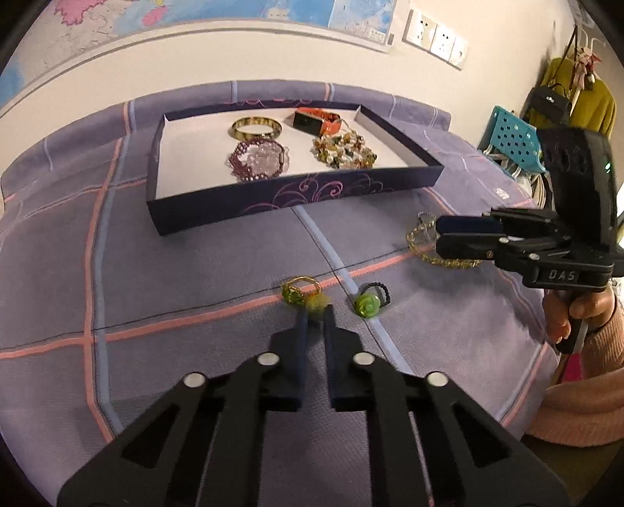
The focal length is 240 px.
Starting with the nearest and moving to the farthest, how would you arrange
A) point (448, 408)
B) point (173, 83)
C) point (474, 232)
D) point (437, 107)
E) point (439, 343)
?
point (448, 408) → point (439, 343) → point (474, 232) → point (173, 83) → point (437, 107)

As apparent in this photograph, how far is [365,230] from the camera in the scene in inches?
7.39

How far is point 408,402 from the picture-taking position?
2.47 inches

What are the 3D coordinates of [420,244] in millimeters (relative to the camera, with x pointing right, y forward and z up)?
(92, 191, 7)

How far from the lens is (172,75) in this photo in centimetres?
23.7

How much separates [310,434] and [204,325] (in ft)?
0.26

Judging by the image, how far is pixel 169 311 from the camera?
4.55 inches

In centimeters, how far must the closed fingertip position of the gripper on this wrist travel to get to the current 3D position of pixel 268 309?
2.5

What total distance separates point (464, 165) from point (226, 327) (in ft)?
1.43

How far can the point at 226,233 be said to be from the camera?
0.16 metres

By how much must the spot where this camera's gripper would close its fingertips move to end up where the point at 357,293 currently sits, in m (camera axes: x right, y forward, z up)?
(0.028, 0.019, 0.008)

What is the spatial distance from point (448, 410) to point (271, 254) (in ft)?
0.44

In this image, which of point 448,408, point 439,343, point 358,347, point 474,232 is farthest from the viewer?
point 474,232

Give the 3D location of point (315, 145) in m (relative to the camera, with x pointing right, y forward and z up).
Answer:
(0.003, 0.261, 0.125)

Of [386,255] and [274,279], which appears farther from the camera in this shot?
[386,255]

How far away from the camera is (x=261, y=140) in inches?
8.10

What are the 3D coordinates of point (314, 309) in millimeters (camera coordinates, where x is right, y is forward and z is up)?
(1, 127, -31)

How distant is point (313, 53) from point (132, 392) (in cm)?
48.0

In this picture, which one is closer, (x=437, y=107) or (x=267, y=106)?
(x=267, y=106)

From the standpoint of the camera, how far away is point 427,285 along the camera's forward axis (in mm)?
164

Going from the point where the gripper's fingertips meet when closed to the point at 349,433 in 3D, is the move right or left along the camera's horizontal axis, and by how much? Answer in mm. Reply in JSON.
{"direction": "right", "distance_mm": 18}

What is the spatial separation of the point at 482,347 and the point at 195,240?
0.729 feet

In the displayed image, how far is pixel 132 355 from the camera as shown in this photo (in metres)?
0.09

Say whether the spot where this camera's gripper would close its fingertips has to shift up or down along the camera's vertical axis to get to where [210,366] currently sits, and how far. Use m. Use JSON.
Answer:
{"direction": "down", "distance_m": 0.023}

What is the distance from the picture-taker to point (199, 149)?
0.22 metres

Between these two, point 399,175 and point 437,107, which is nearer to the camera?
point 399,175

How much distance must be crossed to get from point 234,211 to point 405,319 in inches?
5.47
